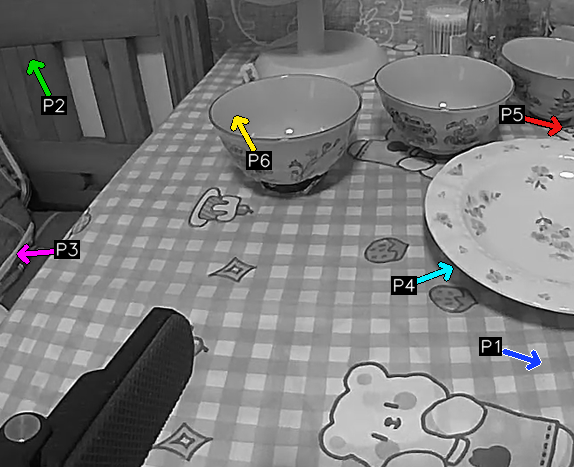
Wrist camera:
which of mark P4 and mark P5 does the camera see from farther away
mark P5
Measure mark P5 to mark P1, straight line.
12.3 inches
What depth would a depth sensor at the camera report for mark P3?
34.7 inches
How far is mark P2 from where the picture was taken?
35.0 inches
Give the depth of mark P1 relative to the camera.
11.5 inches
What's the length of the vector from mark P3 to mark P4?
30.8 inches
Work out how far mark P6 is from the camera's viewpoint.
18.2 inches
